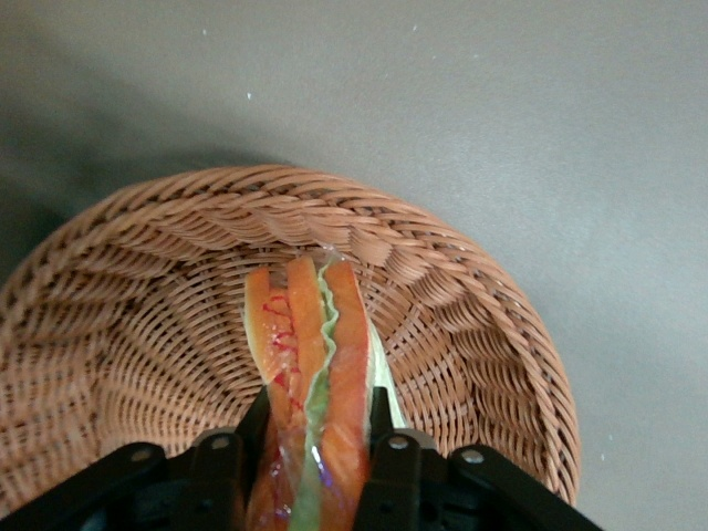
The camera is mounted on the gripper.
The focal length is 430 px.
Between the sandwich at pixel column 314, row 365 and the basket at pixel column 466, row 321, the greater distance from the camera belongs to the basket.
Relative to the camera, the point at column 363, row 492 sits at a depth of 9 cm.
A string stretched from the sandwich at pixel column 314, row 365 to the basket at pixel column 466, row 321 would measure 9 cm.
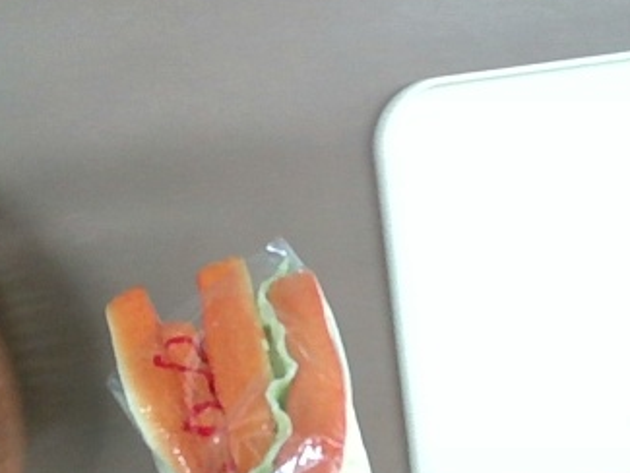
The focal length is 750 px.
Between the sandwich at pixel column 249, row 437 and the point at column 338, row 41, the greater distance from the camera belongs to the point at column 338, row 41.
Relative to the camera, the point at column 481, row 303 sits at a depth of 43 cm.
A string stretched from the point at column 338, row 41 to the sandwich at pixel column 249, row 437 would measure 30 cm.
